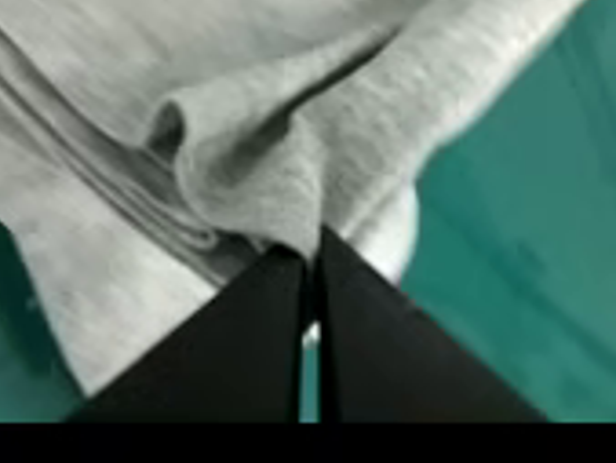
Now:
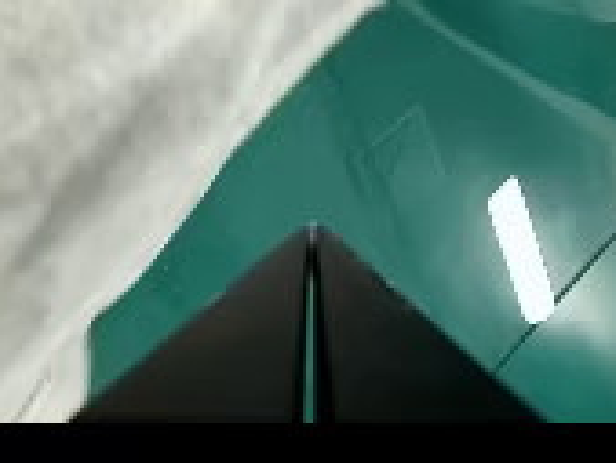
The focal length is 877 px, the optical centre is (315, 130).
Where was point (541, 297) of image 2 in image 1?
out of view
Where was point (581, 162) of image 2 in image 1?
out of view
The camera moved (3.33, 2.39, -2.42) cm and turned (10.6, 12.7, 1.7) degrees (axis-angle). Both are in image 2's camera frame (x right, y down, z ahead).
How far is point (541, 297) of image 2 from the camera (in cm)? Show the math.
Match in image 1: out of view, so can't triangulate
Depth: about 49.1 cm
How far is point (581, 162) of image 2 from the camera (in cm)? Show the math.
Match in image 1: out of view, so can't triangulate
Depth: about 50.1 cm
